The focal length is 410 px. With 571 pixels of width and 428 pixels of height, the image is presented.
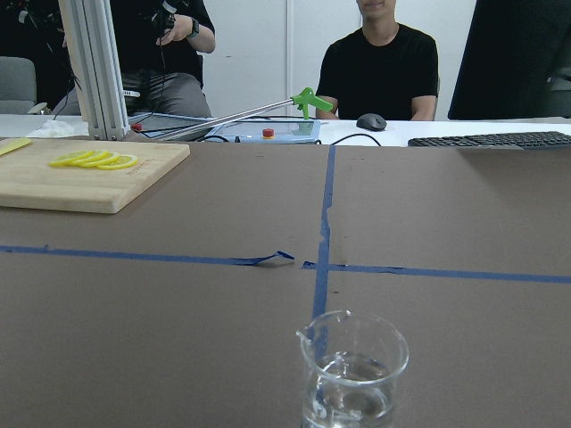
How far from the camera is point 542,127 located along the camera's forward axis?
50.61 inches

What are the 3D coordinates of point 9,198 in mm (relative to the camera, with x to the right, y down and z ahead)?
(-324, -17, 480)

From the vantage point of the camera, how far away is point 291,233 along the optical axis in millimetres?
428

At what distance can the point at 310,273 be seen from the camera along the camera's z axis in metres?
0.360

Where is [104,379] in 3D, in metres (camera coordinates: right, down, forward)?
(-0.112, 0.103, 0.253)

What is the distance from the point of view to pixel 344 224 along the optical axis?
0.447m

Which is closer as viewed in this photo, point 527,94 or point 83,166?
point 83,166

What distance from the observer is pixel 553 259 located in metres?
0.381

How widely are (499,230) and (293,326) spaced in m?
0.265

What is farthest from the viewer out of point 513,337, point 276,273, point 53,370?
point 276,273

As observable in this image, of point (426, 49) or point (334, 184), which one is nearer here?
point (334, 184)

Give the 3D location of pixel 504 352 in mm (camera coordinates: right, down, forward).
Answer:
(144, 93, 273)

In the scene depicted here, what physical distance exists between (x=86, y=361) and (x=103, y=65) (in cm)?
56.6

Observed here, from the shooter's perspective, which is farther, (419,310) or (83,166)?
(83,166)

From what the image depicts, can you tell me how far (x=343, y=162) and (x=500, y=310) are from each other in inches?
14.49

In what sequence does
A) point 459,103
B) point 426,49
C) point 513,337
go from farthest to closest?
point 426,49 → point 459,103 → point 513,337

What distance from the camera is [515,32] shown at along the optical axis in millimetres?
684

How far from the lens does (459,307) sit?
31.7 cm

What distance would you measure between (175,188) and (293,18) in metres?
2.146

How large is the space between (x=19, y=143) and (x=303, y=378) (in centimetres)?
63.5

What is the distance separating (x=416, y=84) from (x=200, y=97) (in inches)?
33.04

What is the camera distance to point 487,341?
0.929ft

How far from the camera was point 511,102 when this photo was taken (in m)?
0.748
